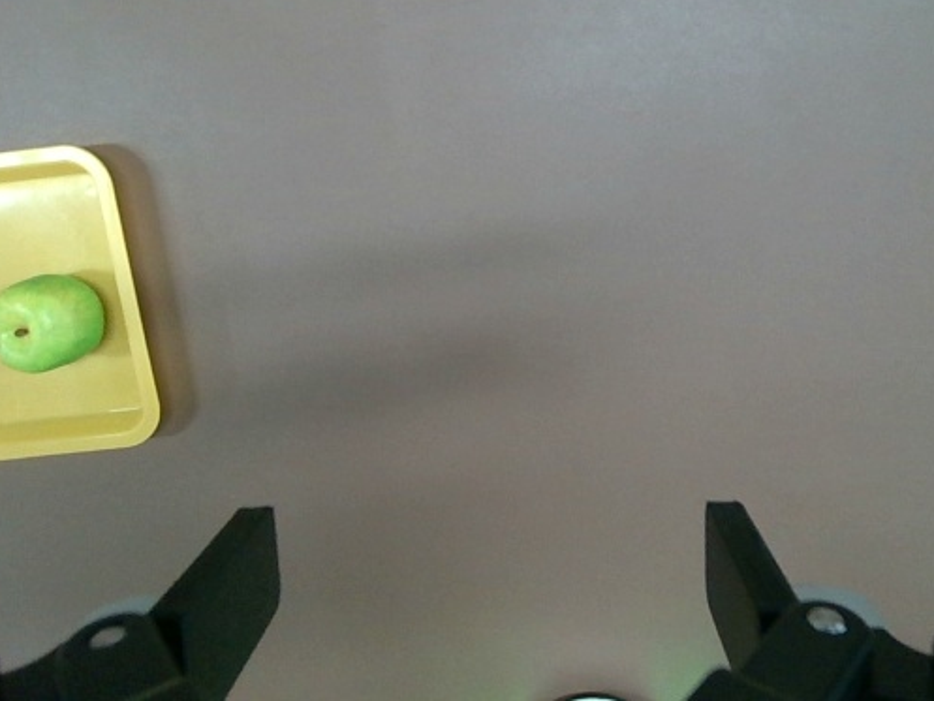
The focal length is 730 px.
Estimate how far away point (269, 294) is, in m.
0.64
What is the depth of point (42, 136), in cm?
61.6
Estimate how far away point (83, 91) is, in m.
0.61
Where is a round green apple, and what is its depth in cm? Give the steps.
Pixel: (49, 316)
Edges: (31, 278), (61, 365)
Span in pixels = √((61 − 31)² + (365 − 278)²) = 92 px
Actual span ≈ 7.5 cm
Distance = focal length × actual span ÷ span in pixels = 730 × 7.5 ÷ 92 = 59.5 cm
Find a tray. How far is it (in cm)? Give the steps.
Pixel: (23, 213)
Edges: (18, 152), (49, 453)
Span in pixels = √((49 − 18)² + (453 − 152)²) = 303 px
Actual span ≈ 26.4 cm
Distance = focal length × actual span ÷ span in pixels = 730 × 26.4 ÷ 303 = 63.6 cm
